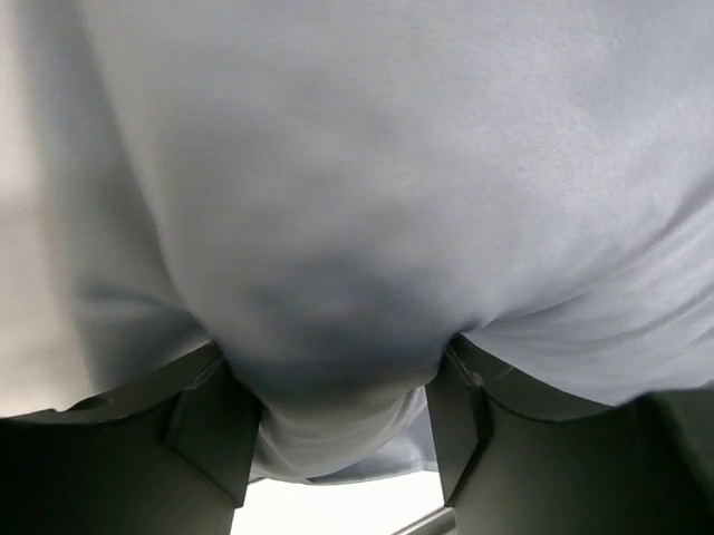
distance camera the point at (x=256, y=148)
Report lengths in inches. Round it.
4in
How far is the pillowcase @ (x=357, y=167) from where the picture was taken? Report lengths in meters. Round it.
0.12m
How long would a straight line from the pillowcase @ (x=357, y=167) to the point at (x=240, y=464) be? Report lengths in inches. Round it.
3in
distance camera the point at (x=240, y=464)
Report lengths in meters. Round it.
0.11m
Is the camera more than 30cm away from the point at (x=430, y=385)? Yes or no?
no
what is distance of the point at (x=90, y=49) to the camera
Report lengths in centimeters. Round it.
10cm
